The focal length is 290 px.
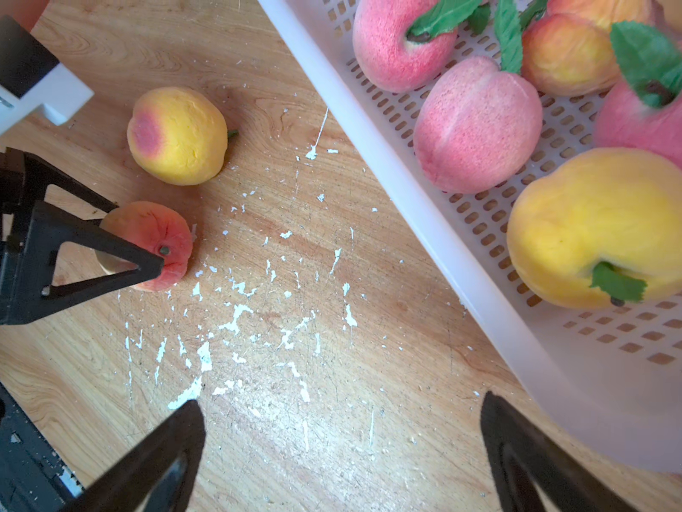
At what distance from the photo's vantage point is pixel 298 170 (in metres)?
0.272

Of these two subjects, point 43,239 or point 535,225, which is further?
point 43,239

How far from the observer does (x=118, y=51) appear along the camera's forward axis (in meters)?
0.383

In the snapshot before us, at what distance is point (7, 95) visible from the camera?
0.160m

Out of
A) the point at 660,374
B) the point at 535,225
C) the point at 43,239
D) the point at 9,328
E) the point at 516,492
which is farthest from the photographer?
the point at 9,328

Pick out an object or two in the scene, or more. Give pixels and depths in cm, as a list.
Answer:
- pale pink basket [408, 186]: 12.7 cm
- red blush [147, 133]: 22.9 cm

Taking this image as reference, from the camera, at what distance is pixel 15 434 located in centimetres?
29.7

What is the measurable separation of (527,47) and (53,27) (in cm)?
65.5

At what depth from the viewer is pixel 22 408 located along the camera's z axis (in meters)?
0.300

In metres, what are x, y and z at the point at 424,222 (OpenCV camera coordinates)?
(0.036, -0.014, 0.122)

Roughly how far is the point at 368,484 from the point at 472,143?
221 mm

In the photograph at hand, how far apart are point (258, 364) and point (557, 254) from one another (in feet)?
0.723

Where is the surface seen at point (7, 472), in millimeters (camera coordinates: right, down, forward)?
(-328, 199, 289)

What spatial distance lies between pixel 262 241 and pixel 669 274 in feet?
0.851

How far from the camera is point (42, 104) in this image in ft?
0.559

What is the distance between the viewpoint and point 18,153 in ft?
0.625

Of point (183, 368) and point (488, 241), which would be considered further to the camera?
point (183, 368)

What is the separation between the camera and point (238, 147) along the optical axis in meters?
0.296
